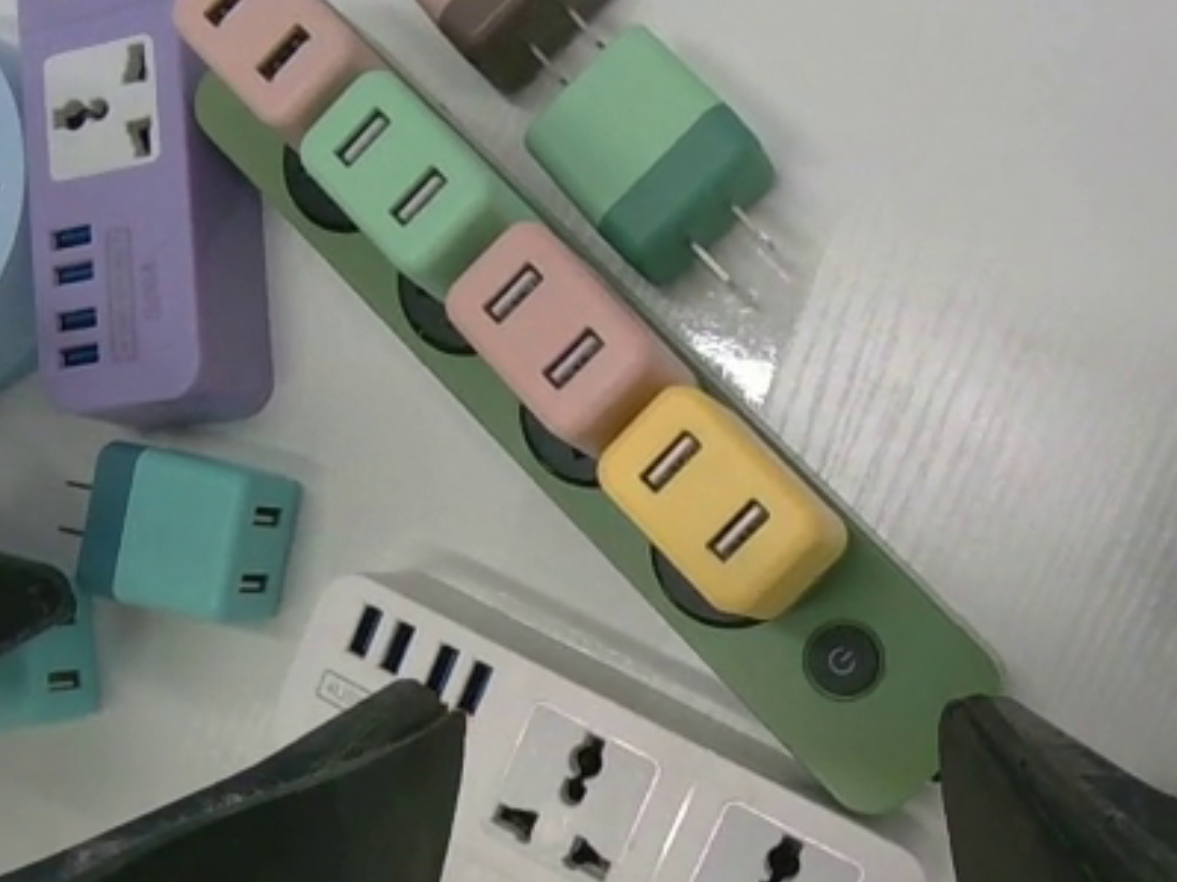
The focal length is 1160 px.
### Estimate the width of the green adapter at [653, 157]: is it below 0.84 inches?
No

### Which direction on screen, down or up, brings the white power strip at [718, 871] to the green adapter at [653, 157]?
Up

